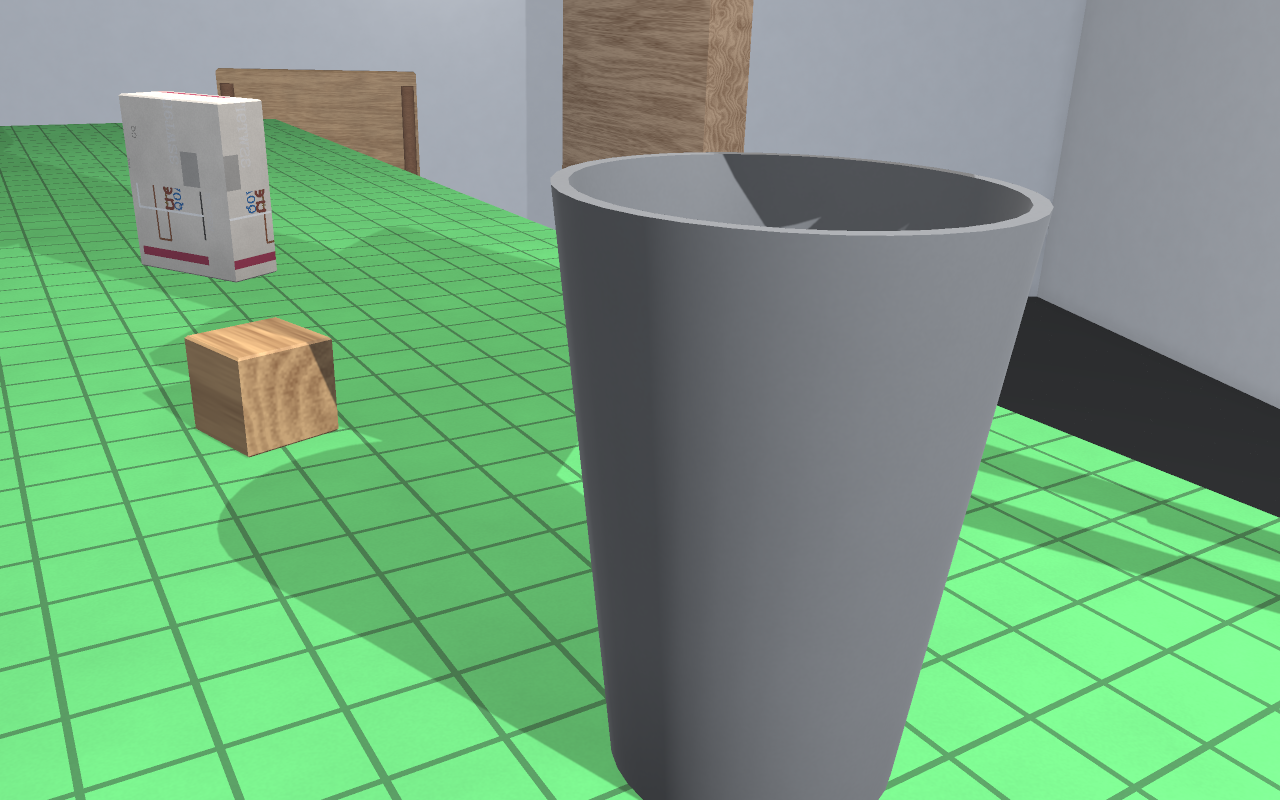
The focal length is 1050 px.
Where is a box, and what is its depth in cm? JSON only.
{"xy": [200, 183], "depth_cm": 53.3}
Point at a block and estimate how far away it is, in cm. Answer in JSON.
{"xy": [262, 385], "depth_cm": 33.6}
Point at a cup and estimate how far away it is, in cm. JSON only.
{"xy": [779, 446], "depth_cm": 15.4}
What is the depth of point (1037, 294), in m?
4.056
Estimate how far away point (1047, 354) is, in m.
3.364
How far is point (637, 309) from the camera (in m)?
0.154
